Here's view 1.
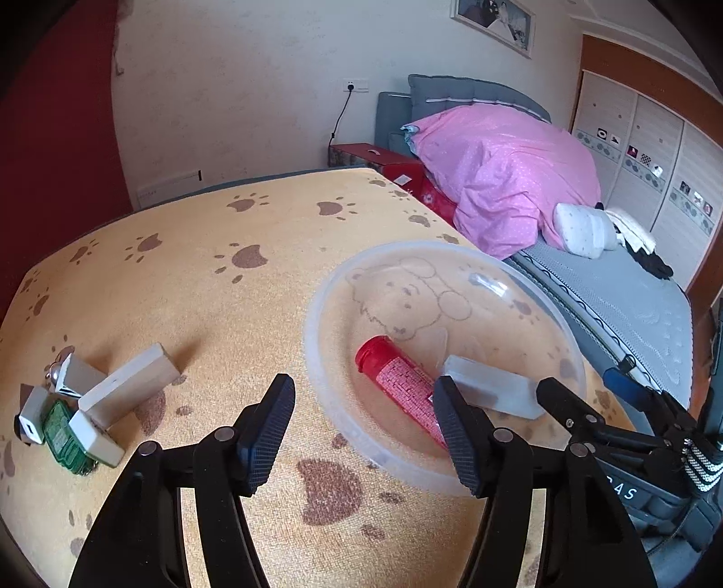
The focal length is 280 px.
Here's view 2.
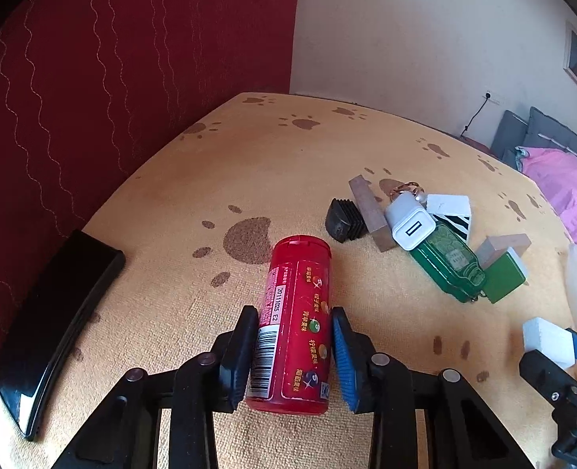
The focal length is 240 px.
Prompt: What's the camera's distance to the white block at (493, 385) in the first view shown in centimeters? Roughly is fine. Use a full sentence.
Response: The distance from the camera to the white block at (493, 385) in the first view shown is 16 centimeters.

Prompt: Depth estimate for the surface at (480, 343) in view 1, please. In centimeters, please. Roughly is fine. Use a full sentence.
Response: The camera sees the surface at (480, 343) in view 1 at a depth of 23 centimeters.

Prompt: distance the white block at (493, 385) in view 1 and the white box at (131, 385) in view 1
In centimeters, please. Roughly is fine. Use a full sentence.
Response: As the crow flies, the white block at (493, 385) in view 1 to the white box at (131, 385) in view 1 is 25 centimeters.

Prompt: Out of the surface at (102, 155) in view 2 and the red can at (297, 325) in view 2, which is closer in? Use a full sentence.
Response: Out of the surface at (102, 155) in view 2 and the red can at (297, 325) in view 2, closest to the camera is the red can at (297, 325) in view 2.

